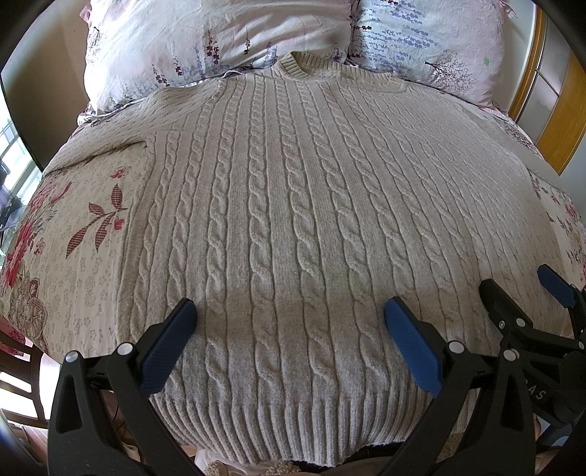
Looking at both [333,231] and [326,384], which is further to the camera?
[333,231]

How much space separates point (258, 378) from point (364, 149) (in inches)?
7.06

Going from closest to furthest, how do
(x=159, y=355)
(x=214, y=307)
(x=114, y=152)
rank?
(x=159, y=355) → (x=214, y=307) → (x=114, y=152)

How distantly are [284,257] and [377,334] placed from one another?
0.062 metres

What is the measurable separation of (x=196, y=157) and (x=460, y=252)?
0.702ft

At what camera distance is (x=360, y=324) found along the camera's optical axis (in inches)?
3.87

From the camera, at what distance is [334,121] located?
7.67 inches

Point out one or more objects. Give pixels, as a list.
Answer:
- floral sheet [73, 238]
- beige cable-knit sweater [293, 220]
- wooden chair [18, 366]

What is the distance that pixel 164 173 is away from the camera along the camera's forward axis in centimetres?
15.6

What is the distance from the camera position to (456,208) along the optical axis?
0.140 metres

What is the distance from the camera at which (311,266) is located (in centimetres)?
11.7

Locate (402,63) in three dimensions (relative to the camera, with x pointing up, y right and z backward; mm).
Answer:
(335, 211, -290)

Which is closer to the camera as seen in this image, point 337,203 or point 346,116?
point 337,203

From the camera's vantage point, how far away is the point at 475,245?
0.122 metres

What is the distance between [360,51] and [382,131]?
0.270 m

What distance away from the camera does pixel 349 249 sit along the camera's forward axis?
0.399 feet

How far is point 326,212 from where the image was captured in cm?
13.5

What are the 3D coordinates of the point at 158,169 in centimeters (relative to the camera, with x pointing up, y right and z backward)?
(5.9, -11.3, -16.1)
